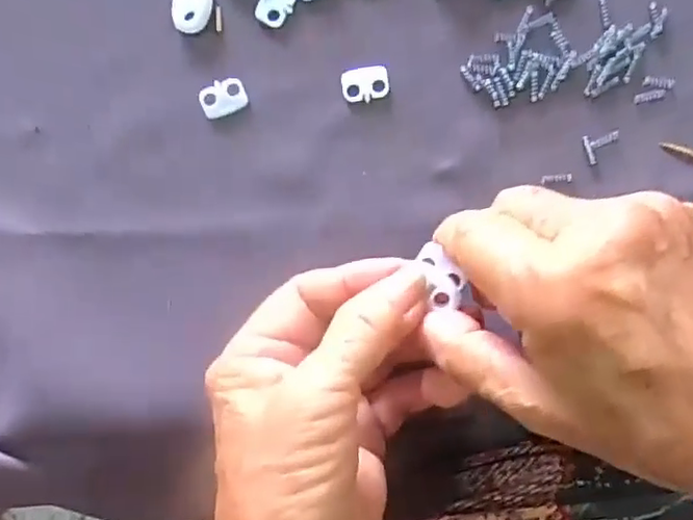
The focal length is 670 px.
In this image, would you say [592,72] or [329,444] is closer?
[329,444]

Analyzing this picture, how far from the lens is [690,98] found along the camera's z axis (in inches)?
10.36

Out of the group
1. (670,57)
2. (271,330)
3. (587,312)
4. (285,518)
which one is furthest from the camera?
(670,57)

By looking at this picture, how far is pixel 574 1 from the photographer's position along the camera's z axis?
263 mm

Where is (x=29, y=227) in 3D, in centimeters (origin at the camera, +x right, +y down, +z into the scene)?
(-12.8, -1.3, 27.2)

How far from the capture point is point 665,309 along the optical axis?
0.169m

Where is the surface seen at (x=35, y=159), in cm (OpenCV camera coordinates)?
(-12.6, -4.1, 27.3)

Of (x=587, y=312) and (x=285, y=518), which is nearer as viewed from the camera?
(x=587, y=312)

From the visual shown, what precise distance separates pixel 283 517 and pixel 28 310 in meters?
0.142

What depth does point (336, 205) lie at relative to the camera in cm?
26.7

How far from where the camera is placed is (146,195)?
0.889 ft

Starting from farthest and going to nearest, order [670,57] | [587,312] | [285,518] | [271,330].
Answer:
[670,57] → [271,330] → [285,518] → [587,312]

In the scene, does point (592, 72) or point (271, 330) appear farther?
point (592, 72)

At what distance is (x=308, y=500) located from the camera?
0.195 meters

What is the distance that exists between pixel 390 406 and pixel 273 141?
114 mm

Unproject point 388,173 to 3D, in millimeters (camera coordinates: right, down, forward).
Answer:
(17, -35, 268)

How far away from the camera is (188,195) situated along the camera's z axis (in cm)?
27.0

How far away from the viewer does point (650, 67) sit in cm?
26.2

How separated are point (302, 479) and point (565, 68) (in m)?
0.183

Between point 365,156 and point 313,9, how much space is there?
6.2 cm

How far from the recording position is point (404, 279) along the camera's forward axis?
0.730 ft

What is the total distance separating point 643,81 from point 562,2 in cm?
4.4
